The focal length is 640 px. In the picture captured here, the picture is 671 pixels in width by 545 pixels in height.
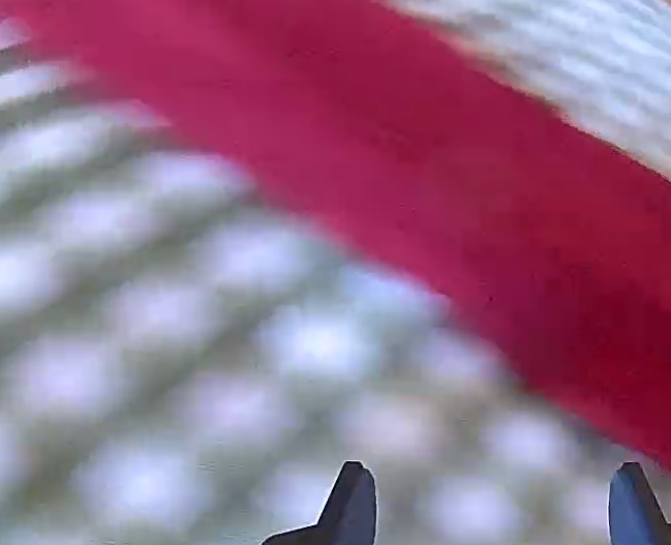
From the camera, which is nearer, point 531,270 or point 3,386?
point 3,386

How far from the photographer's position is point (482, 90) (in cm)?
22.3

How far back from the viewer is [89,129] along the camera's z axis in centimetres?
17.3

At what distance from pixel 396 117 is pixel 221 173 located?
60 mm

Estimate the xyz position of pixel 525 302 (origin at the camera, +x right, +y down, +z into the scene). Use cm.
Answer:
(5.7, 0.9, 18.6)

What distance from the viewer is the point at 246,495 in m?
0.138

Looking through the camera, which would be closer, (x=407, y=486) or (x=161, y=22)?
(x=407, y=486)

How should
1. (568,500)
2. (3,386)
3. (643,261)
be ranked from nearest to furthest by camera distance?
1. (3,386)
2. (568,500)
3. (643,261)

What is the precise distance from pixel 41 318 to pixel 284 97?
0.097m

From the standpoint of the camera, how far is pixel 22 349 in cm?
13.7

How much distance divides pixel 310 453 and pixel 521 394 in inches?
2.67

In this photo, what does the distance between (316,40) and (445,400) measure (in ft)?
0.413

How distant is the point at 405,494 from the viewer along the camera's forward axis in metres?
0.151

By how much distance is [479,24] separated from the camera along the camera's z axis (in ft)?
0.848

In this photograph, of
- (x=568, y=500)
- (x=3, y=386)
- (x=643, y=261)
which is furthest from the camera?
(x=643, y=261)

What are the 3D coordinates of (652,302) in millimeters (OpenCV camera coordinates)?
(107, 9, 197)

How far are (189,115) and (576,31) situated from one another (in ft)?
0.698

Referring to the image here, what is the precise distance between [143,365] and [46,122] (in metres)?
0.079

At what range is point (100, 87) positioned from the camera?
0.179m

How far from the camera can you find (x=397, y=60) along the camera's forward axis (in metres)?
0.215

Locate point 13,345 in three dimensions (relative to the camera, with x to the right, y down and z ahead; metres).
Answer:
(-0.078, 0.015, 0.137)

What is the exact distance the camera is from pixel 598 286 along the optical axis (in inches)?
7.56

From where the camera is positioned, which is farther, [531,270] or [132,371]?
[531,270]
